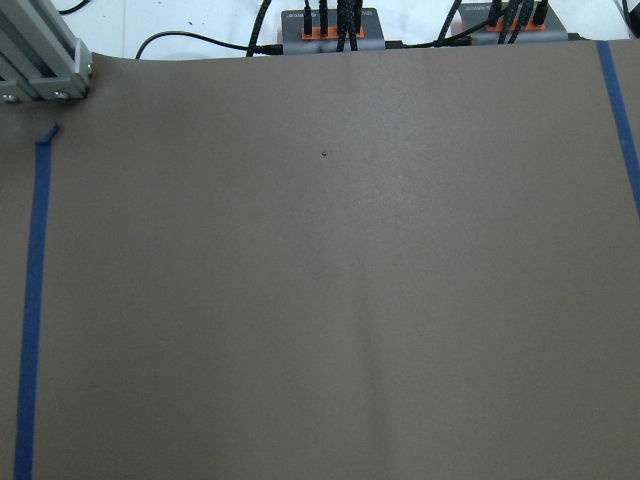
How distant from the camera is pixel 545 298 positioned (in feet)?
0.980

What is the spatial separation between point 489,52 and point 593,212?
0.454 feet

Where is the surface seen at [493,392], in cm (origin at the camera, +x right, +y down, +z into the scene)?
(10.5, 9.4, 28.2)

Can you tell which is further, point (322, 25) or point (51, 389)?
point (322, 25)

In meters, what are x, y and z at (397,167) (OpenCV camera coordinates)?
(0.052, -0.049, 0.318)

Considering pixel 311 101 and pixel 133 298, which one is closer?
pixel 133 298

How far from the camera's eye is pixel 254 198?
0.307m

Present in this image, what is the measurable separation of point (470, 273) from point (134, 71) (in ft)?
0.886

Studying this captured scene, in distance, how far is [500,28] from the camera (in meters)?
0.427

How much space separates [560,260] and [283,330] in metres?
0.188

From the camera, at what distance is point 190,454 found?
26.5 centimetres

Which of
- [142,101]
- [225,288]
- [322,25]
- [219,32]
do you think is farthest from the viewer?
[219,32]

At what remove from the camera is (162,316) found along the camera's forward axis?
0.934 ft

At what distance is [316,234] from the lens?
0.303 m

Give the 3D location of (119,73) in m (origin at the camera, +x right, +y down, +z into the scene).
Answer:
(-0.142, -0.116, 0.325)

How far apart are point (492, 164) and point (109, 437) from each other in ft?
0.977

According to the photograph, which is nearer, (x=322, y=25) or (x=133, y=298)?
(x=133, y=298)

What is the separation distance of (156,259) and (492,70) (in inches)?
10.73

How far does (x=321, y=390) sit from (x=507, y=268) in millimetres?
143

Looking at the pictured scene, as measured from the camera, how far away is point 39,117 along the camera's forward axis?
31.4 cm

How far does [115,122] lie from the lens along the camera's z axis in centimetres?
31.6

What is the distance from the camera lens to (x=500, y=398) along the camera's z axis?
28.1 cm

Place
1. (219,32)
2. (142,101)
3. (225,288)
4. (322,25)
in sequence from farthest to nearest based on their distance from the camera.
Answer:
(219,32) → (322,25) → (142,101) → (225,288)
